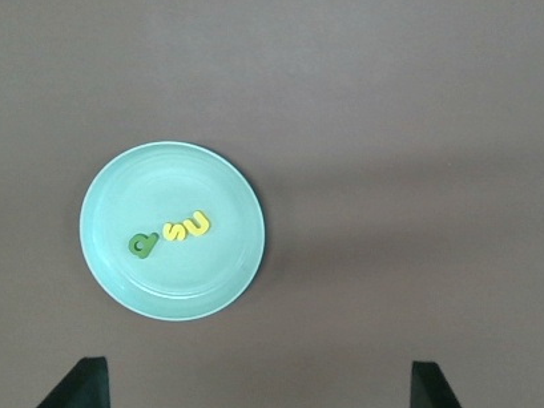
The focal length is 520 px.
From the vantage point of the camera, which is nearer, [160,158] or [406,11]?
[406,11]

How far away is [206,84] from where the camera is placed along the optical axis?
55.1 cm

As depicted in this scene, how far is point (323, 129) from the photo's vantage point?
1.807ft

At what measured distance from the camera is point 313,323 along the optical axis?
595mm

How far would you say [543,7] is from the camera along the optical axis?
510mm

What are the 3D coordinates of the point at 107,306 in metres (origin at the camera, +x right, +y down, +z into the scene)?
(-0.190, 0.118, 0.609)

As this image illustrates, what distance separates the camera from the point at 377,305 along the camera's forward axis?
58.5 centimetres

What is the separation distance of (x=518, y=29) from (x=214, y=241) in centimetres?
39.4

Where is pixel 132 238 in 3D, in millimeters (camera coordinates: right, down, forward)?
(-154, 38, 581)

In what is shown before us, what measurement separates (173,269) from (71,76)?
23.7cm

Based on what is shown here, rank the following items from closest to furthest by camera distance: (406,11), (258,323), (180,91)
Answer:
(406,11), (180,91), (258,323)

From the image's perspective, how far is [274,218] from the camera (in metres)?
0.574

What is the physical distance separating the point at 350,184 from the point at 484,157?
148 mm

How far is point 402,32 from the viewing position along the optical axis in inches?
20.68

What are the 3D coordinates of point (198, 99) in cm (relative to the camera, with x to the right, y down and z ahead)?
(-7.8, -11.3, 55.4)

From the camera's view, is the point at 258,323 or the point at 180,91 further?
the point at 258,323

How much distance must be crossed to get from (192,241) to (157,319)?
0.106 m

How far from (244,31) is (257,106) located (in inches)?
3.15

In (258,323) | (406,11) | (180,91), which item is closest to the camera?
(406,11)

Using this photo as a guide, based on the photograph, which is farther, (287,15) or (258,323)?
(258,323)

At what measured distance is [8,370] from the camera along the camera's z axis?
634 millimetres

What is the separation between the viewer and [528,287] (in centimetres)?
56.8

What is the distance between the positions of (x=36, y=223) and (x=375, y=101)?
1.321ft
